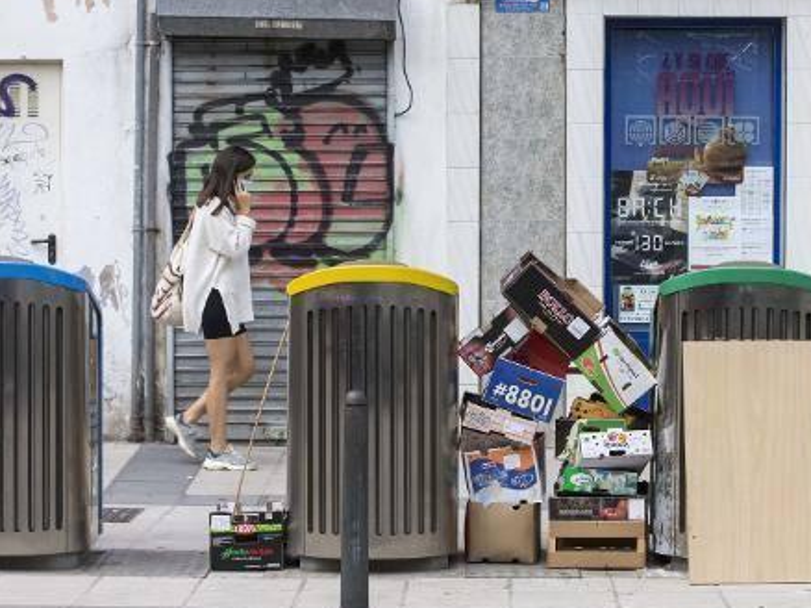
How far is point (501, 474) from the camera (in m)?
8.852
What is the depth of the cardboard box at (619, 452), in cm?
871.1
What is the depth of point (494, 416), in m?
8.844
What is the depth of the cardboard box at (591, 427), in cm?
874.2
